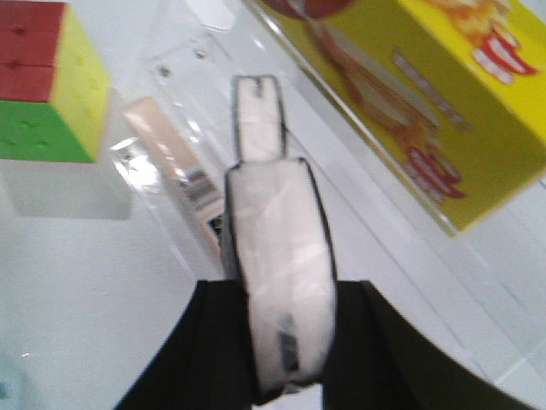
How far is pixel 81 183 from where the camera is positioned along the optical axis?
1.258ft

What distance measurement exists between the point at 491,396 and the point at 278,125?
0.082m

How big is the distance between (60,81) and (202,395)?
0.296 m

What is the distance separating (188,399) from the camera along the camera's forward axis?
7.6 centimetres

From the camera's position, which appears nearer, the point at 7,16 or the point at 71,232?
the point at 7,16

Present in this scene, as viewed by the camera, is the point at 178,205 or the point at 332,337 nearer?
the point at 332,337

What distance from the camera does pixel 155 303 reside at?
1.153ft

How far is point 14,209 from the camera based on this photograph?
1.220ft

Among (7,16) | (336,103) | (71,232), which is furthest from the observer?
(71,232)

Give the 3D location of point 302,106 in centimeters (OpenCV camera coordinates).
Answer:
(2.9, -9.4, 42.4)

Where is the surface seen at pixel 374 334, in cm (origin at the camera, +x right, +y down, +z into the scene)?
(2.1, 2.7, 9.3)

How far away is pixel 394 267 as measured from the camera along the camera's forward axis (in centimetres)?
37.3

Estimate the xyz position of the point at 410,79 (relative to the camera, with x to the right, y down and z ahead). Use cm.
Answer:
(5.5, -5.1, 18.0)

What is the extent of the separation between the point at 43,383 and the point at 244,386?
308mm

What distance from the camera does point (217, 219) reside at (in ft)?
0.936

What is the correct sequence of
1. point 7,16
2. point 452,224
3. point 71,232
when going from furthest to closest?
point 71,232 → point 7,16 → point 452,224

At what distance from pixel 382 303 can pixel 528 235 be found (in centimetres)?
34.8

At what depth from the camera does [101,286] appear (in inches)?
13.92

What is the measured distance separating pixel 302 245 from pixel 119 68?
381 mm

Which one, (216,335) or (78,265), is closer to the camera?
(216,335)

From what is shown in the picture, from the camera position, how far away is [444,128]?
18.0 centimetres

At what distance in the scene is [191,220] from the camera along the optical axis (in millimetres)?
374

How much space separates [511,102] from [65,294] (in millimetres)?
328
